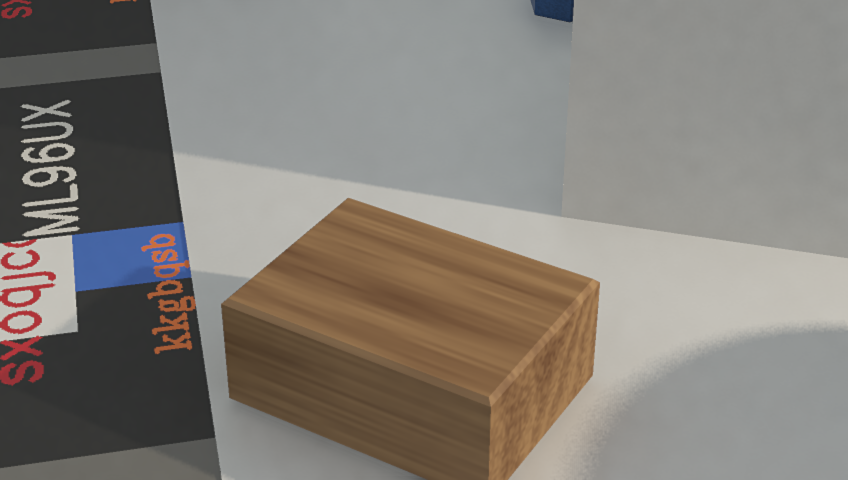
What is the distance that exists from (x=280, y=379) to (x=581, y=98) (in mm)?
100

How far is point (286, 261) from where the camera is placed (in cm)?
31.3

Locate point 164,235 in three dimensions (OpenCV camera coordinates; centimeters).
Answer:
(-6.1, -0.1, 36.8)

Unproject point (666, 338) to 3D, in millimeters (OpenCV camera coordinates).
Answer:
(51, 21, 334)

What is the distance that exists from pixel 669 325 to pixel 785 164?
1.82 inches

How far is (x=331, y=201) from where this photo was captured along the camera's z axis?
14.91 inches

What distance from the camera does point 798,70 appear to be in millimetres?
337

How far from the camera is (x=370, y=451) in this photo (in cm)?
30.1

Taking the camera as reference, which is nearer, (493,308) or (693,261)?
(493,308)

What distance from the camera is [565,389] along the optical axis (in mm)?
310

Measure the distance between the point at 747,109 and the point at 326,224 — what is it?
0.097 metres

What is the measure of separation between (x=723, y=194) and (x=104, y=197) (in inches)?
5.79

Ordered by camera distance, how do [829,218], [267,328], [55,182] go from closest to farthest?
1. [267,328]
2. [829,218]
3. [55,182]

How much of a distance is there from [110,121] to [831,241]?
18.5 cm

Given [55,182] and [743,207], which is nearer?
[743,207]

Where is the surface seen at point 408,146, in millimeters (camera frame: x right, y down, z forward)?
(-4, -24, 400)

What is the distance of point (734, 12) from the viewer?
33.4cm

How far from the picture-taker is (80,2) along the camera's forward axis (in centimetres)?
47.1

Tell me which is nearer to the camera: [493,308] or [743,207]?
[493,308]

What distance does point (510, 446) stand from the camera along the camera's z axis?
292mm

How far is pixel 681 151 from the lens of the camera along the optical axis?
0.355m

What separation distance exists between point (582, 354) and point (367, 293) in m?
0.045

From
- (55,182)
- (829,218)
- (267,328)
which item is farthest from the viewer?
(55,182)
